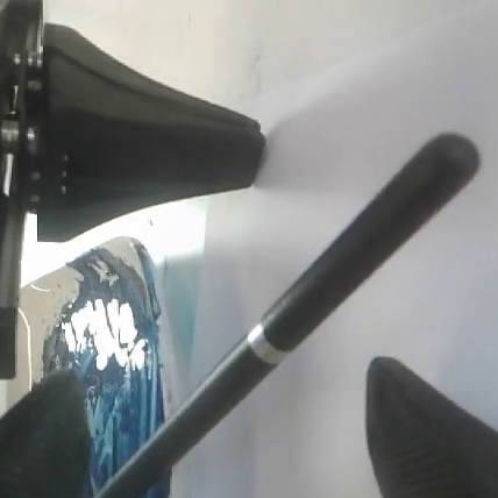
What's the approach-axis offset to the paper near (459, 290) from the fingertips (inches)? 0.6 in.
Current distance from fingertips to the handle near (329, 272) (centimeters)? 3.9 cm.
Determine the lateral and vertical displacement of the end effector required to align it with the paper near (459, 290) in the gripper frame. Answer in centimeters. Right 5.3 cm / up 2.1 cm.
